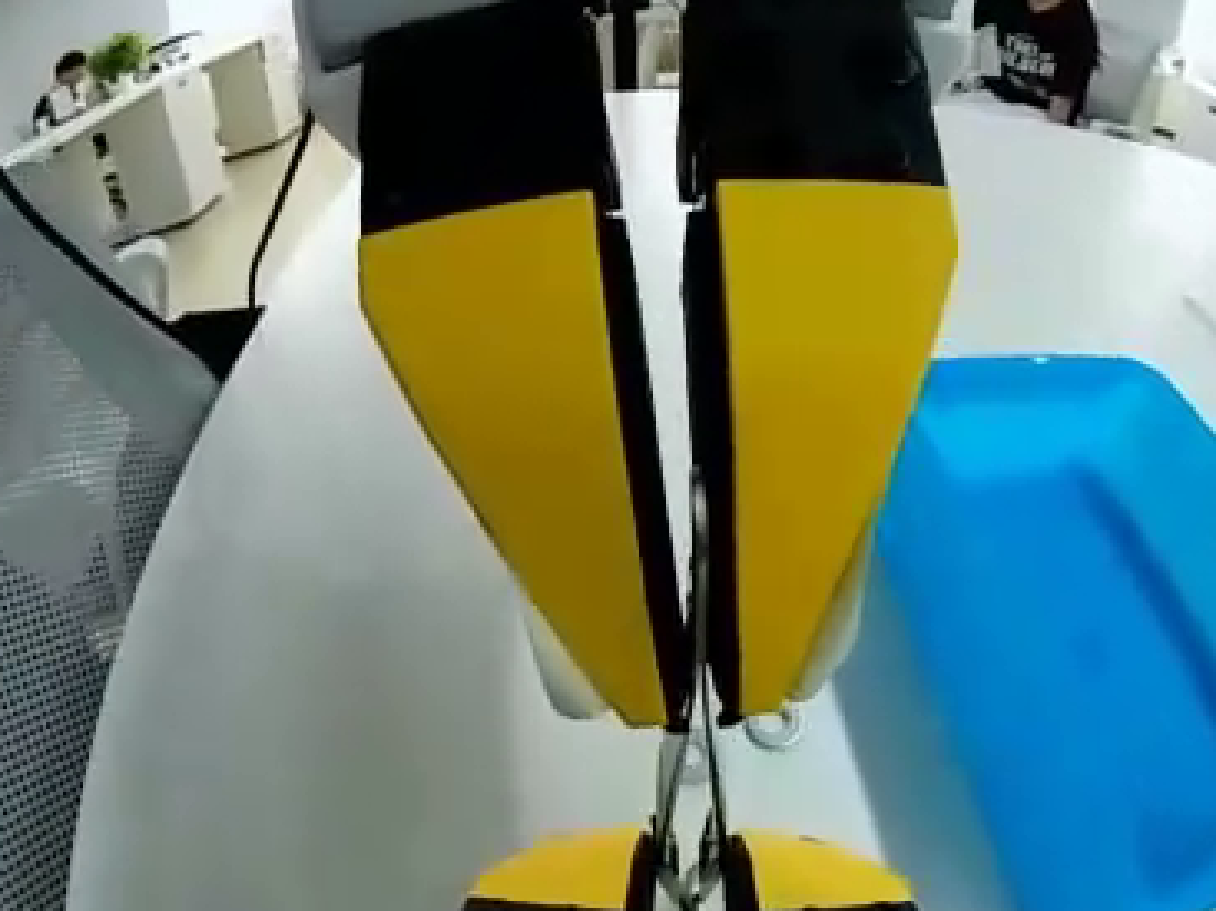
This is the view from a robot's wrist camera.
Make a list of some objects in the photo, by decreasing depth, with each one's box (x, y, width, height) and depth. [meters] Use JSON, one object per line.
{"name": "white desk", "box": [195, 36, 107, 123], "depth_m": 2.634}
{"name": "white desk", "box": [7, 63, 218, 169], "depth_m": 1.995}

